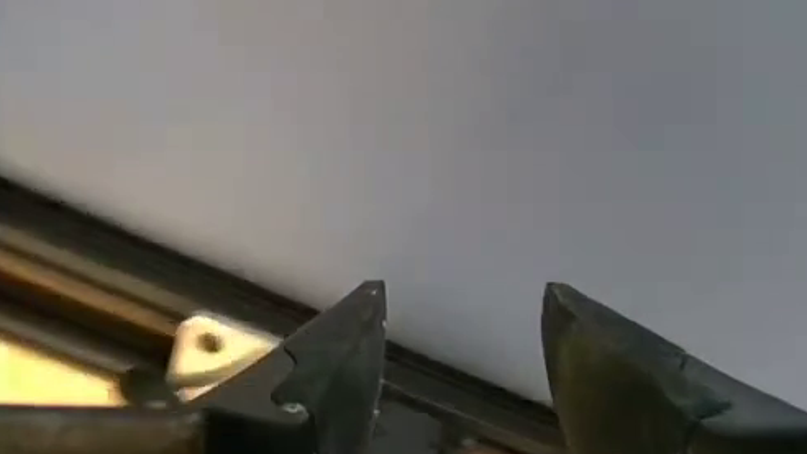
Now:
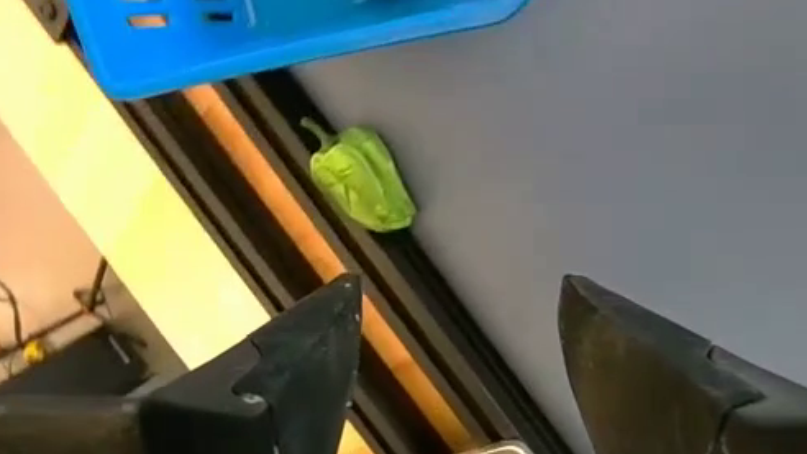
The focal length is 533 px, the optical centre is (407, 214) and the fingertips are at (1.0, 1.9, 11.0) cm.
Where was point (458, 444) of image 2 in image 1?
[157, 336]
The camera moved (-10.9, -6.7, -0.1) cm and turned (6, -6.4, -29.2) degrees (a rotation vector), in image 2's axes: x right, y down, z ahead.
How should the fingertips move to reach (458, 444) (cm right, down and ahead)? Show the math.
In image 1: (157, 336)
Lens distortion: small
Without the rotation = (157, 336) rotated by (-6, 6.4, 29.2) degrees = (181, 266)
Disparity in x = 181 − 458 = -277 px
Pixels from centre = 181 − 407 = -226 px
Depth = (focal length × move right − pixels from centre × move ahead) ÷ disparity = (533 × (-10.9) − (-226) × (-0.1)) ÷ (-277) = (-5809.7 − 22.6) ÷ (-277) = -5832.3 ÷ (-277) = 21.1 cm
Right of the camera = (x − centre x) × depth ÷ focal length = (458 − 407) × 21.1 ÷ 533 = 2.0 cm
Down from the camera = (y − centre y) × depth ÷ focal length = (444 − 214) × 21.1 ÷ 533 = 9.1 cm
From the fingertips = (right, down, depth) − fingertips = (2.0, 9.1, 21.1) − (1.0, 1.9, 11.0) = (1.0, 7.2, 10.1) cm
Would closing now pinch that exact spot? no
